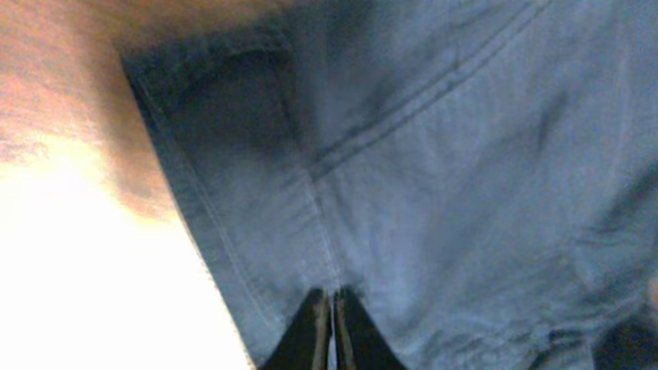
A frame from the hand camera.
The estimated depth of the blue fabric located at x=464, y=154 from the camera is 0.190 meters.
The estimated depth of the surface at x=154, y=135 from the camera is 0.119 meters.
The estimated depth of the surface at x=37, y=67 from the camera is 0.100 meters.
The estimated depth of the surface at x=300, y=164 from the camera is 0.149 meters.
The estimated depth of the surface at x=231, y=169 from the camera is 0.136 meters.
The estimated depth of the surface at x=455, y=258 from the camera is 0.213 meters.
